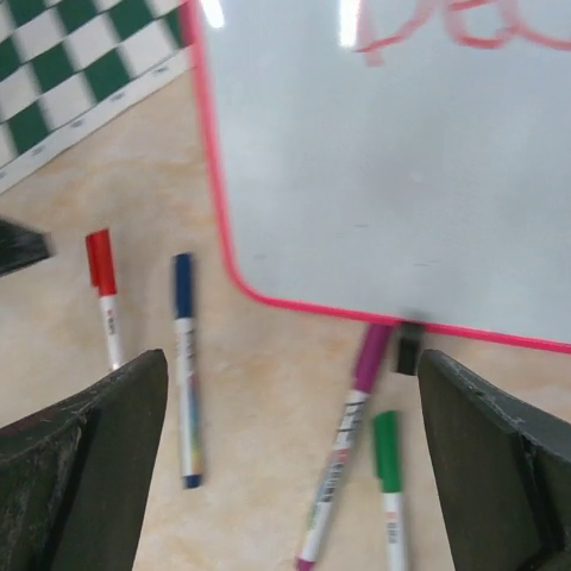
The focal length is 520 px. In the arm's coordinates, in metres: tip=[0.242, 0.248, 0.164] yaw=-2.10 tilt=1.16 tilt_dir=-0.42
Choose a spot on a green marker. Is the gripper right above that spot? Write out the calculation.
Green marker: pixel (387, 458)
Going straight down, the gripper lands at: (364, 395)
Error right in the picture ≈ 0.011 m
Error up in the picture ≈ -0.033 m
Picture right, in the arm's axes = (cos(yaw), sin(yaw)) = (cos(-2.10), sin(-2.10)) = (-0.505, -0.863)
Picture up, in the arm's axes = (-sin(yaw), cos(yaw)) = (0.863, -0.505)
Move = error right × picture right + error up × picture up = 0.011 × (-0.505, -0.863) + (-0.033) × (0.863, -0.505) = (-0.034, 0.007) m
New position = tip + move = (0.242, 0.248) + (-0.034, 0.007) = (0.208, 0.255) m
Distance to move = √((-0.034)² + 0.007²) = 0.035 m
Lined up (within 0.02 m)? 0.035 ≥ 0.02, so no
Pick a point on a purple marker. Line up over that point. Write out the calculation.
Purple marker: pixel (351, 428)
Going straight down, the gripper lands at: (364, 395)
Error right in the picture ≈ -0.008 m
Error up in the picture ≈ -0.018 m
Picture right, in the arm's axes = (cos(yaw), sin(yaw)) = (cos(-2.10), sin(-2.10)) = (-0.505, -0.863)
Picture up, in the arm's axes = (-sin(yaw), cos(yaw)) = (0.863, -0.505)
Move = error right × picture right + error up × picture up = -0.008 × (-0.505, -0.863) + (-0.018) × (0.863, -0.505) = (-0.011, 0.016) m
New position = tip + move = (0.242, 0.248) + (-0.011, 0.016) = (0.231, 0.264) m
Distance to move = √((-0.011)² + 0.016²) = 0.019 m
Lined up before the move (within 0.02 m)? 0.019 < 0.02, so yes
